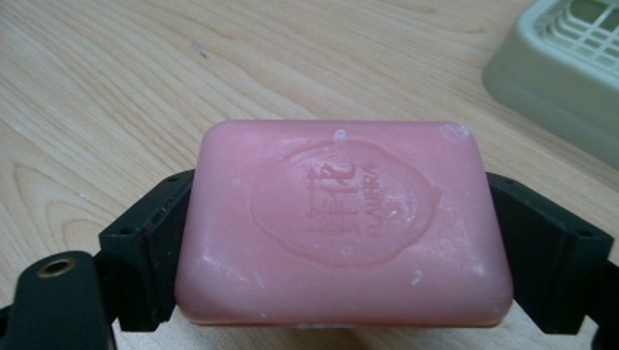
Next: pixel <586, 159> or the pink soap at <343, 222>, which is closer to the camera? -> The pink soap at <343, 222>
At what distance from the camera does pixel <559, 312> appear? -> 6.7 centimetres
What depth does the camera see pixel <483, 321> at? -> 7.0 centimetres
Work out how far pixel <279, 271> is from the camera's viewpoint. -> 7.0 centimetres
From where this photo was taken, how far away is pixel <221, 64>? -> 18.1 centimetres
